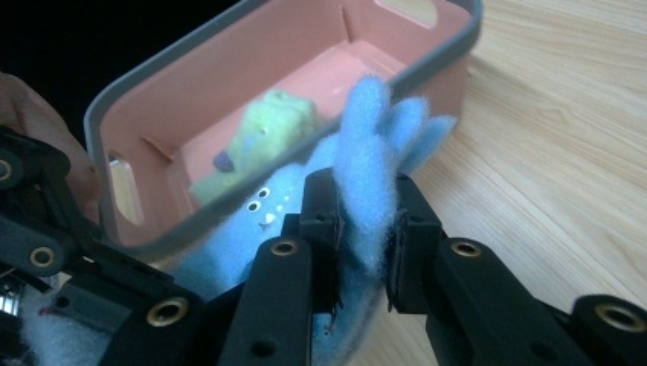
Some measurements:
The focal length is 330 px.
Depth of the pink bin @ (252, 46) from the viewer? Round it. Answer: 32 cm.
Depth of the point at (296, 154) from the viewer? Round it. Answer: 18 cm.
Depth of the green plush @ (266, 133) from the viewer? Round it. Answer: 24 cm.
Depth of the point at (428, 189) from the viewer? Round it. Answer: 24 cm.
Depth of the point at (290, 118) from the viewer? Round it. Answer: 23 cm.
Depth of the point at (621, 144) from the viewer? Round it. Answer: 21 cm.
